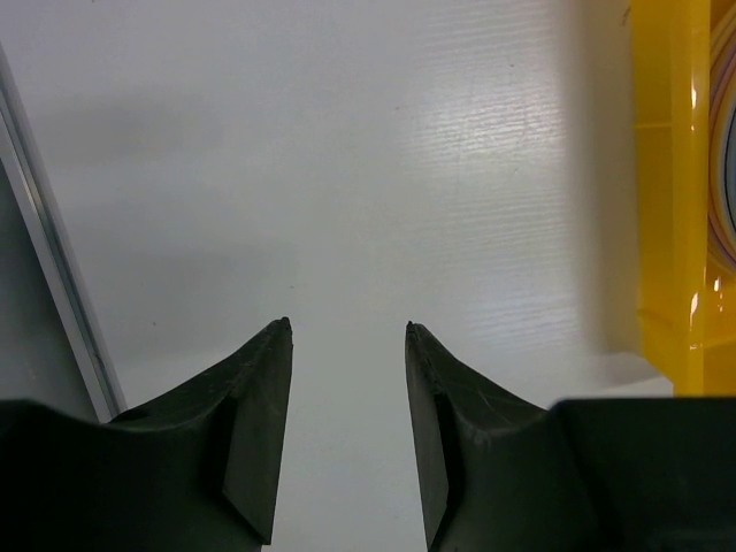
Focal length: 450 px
Question: What lateral offset separates the yellow plastic bin at pixel (685, 290) from the gripper's fingertips? Round it. Use a full sentence.
Answer: Measured left/right from the fingertips, the yellow plastic bin at pixel (685, 290) sits 18 cm right.

Question: How far ahead of the fingertips is the yellow plastic bin at pixel (685, 290), measured along the gripper's pointing direction? Round it. Use a full sentence.
Answer: The fingertips would draw even with the yellow plastic bin at pixel (685, 290) after a forward move of 7 cm.

